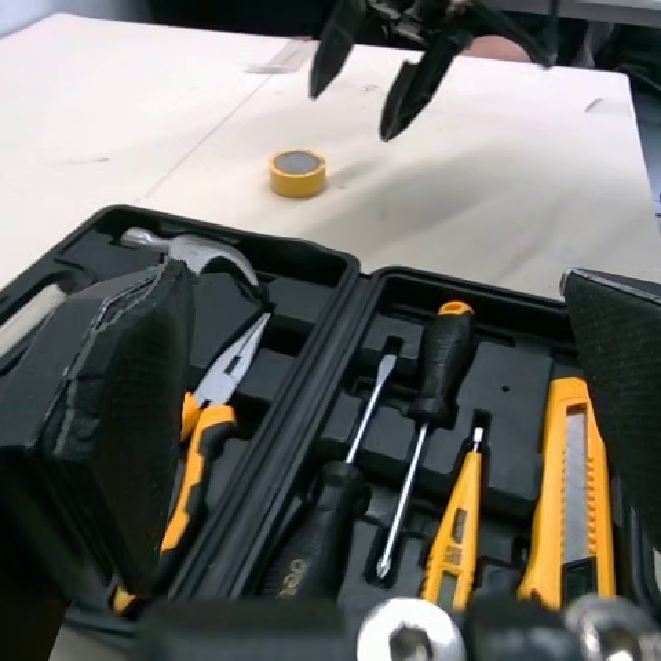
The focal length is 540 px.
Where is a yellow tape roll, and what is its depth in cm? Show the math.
Pixel: (296, 168)
Opposite edges: (270, 174), (325, 174)
Size in the image = 325 − 270 = 55 px
Actual size ≈ 4.3 cm
Depth = focal length × actual size ÷ size in the image = 540 × 4.3 ÷ 55 = 42.2 cm
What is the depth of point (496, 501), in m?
0.228
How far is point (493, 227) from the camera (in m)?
0.408
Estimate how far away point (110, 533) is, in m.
0.063
